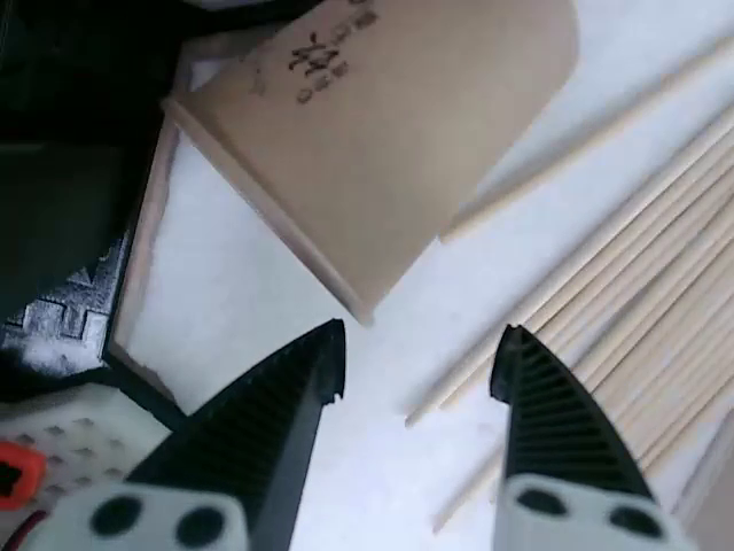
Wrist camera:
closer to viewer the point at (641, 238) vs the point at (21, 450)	The point at (21, 450).
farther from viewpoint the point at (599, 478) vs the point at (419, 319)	The point at (419, 319).
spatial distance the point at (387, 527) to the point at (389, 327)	8.6 centimeters.
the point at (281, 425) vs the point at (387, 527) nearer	The point at (281, 425).
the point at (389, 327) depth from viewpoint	19.6 centimeters.
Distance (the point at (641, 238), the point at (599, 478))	16.1 centimeters.
